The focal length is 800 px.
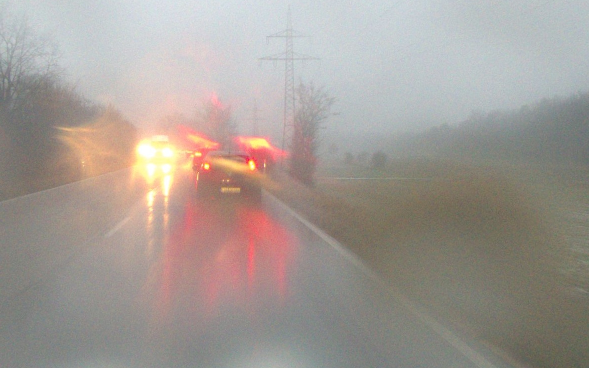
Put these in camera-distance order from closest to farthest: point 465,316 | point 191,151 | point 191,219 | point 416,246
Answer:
point 465,316 → point 416,246 → point 191,219 → point 191,151

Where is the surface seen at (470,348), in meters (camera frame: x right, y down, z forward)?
(1.40, 1.25, 6.63)

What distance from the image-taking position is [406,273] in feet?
33.9

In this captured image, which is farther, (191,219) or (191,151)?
(191,151)

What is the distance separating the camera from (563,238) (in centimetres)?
4428

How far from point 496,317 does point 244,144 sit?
12387 millimetres

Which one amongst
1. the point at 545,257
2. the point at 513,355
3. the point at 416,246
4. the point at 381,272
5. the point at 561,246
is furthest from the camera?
the point at 561,246

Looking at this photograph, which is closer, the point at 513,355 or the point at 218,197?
the point at 513,355

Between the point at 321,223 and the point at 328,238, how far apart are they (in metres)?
2.96

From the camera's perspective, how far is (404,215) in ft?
49.3

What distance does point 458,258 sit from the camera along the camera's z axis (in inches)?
441

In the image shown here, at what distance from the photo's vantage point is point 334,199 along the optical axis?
842 inches

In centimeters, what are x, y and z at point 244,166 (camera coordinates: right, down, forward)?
(-122, -40, 1955)

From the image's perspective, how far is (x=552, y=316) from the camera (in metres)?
7.58

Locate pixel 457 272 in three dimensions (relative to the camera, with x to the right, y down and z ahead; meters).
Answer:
(1.98, 1.03, 10.05)

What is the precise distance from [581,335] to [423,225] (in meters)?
9.62

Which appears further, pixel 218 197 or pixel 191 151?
pixel 191 151

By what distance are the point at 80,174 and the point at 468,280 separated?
3362 centimetres

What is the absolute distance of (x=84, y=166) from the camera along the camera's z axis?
41.0 meters

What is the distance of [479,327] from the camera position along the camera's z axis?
7435 millimetres

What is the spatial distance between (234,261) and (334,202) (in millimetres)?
3511

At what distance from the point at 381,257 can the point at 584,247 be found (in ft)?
101

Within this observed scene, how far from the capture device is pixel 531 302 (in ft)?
28.1
